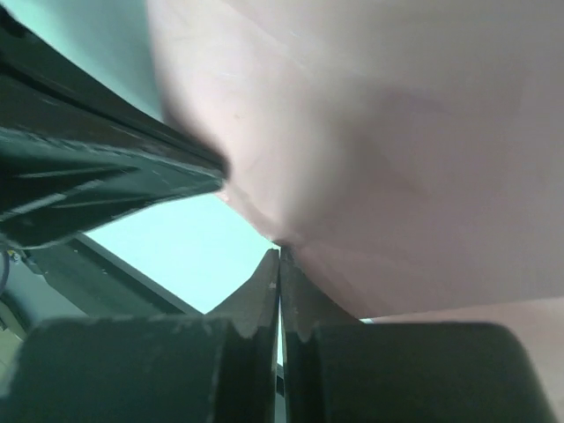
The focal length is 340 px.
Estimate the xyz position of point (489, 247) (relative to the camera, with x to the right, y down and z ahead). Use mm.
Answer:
(73, 11, 123)

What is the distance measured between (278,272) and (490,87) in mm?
84

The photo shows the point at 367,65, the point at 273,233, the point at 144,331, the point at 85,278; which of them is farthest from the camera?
the point at 85,278

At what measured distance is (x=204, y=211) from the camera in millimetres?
185

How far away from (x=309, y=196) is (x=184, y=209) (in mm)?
80

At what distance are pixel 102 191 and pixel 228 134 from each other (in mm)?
55

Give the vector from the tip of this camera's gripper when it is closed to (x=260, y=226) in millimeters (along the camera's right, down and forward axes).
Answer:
(-12, -12, 25)

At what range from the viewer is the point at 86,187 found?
0.13m

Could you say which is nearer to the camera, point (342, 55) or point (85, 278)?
point (342, 55)

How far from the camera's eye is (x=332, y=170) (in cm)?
13.8

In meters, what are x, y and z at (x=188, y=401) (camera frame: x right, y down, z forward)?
(-0.008, 0.016, 0.028)

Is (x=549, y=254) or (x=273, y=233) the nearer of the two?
(x=549, y=254)

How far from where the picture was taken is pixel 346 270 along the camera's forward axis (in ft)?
0.54

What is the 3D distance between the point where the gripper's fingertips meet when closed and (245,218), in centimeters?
3.5

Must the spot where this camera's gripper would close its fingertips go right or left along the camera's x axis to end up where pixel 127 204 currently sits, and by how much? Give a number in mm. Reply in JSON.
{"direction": "left", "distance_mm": 64}

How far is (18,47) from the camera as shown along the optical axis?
8.9 cm

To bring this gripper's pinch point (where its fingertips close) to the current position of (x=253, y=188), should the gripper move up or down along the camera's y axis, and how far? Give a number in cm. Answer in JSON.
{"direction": "up", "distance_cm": 3.1}

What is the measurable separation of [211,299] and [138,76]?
144 mm

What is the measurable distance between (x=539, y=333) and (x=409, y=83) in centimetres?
10.6

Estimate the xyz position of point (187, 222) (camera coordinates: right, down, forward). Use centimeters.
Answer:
(-5.7, 0.4, 19.9)

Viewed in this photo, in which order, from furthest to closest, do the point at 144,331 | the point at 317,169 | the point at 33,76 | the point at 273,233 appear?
1. the point at 273,233
2. the point at 317,169
3. the point at 33,76
4. the point at 144,331

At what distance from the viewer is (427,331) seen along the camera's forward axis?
3.2 cm

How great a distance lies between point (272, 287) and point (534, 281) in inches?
3.71

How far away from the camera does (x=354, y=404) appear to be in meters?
0.03

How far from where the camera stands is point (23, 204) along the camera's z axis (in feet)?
0.39

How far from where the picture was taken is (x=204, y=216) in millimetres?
187

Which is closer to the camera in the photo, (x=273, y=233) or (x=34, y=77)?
(x=34, y=77)
